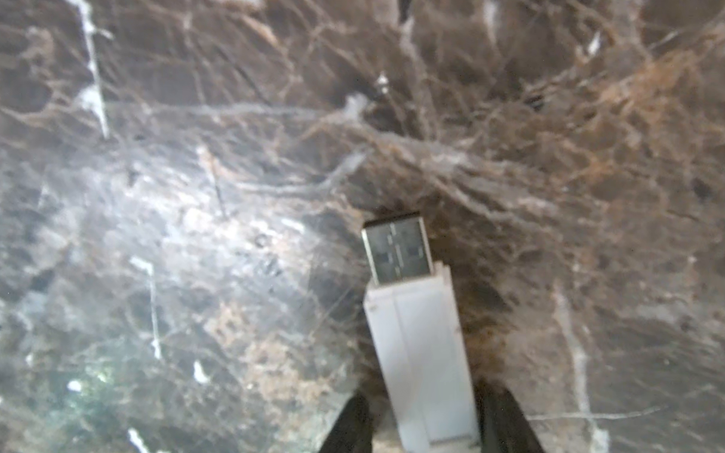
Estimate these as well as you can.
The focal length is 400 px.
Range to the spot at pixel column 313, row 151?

approx. 8 cm

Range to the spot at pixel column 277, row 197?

approx. 8 cm

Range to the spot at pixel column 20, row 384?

approx. 11 cm

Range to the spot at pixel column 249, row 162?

approx. 8 cm

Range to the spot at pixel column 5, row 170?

approx. 9 cm

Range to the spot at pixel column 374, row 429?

approx. 10 cm

